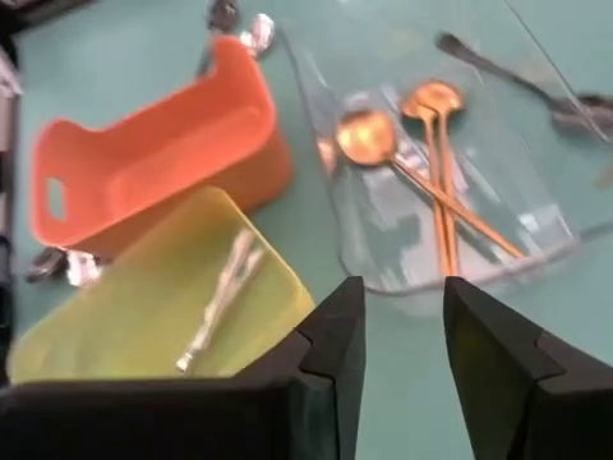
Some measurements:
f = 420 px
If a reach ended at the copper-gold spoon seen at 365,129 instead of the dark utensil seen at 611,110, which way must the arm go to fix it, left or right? Right
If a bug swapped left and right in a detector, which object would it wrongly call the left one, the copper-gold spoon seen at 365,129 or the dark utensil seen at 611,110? The dark utensil
